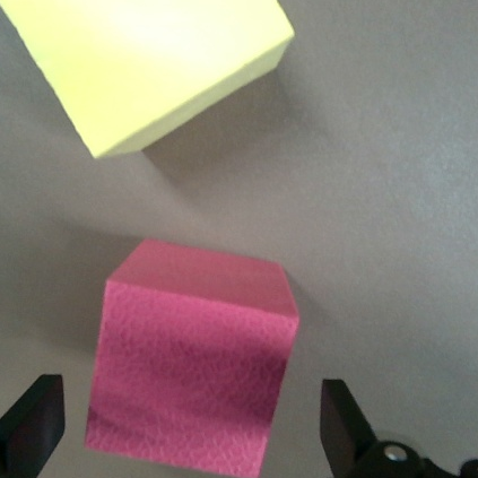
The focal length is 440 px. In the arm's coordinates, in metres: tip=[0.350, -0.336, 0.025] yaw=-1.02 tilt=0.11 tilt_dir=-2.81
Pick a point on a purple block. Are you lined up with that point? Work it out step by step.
Purple block: at (200, 323)
Spot straight below the gripper: (193, 400)
Error right in the image ~ 0.005 m
Error up in the image ~ 0.041 m
Image right, in the arm's axes = (cos(yaw), sin(yaw)) = (cos(-1.02), sin(-1.02)) = (0.523, -0.852)
Image up, in the arm's axes = (-sin(yaw), cos(yaw)) = (0.852, 0.523)
Move = error right * image right + error up * image up = 0.005 * (0.523, -0.852) + 0.041 * (0.852, 0.523) = (0.038, 0.017) m
Goal = tip + move = (0.350, -0.336) + (0.038, 0.017) = (0.388, -0.319) m
Distance to move = sqrt(0.038**2 + 0.017**2) = 0.042 m
Lined up (within 0.02 m)? 0.042 >= 0.02, so no
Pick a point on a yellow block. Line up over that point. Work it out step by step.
Yellow block: at (140, 43)
Spot straight below the gripper: (193, 400)
Error right in the image ~ -0.008 m
Error up in the image ~ 0.120 m
Image right, in the arm's axes = (cos(yaw), sin(yaw)) = (cos(-1.02), sin(-1.02)) = (0.523, -0.852)
Image up, in the arm's axes = (-sin(yaw), cos(yaw)) = (0.852, 0.523)
Move = error right * image right + error up * image up = -0.008 * (0.523, -0.852) + 0.120 * (0.852, 0.523) = (0.098, 0.070) m
Goal = tip + move = (0.350, -0.336) + (0.098, 0.070) = (0.448, -0.266) m
Distance to move = sqrt(0.098**2 + 0.070**2) = 0.120 m
Lined up already (within 0.02 m)? 0.120 >= 0.02, so no
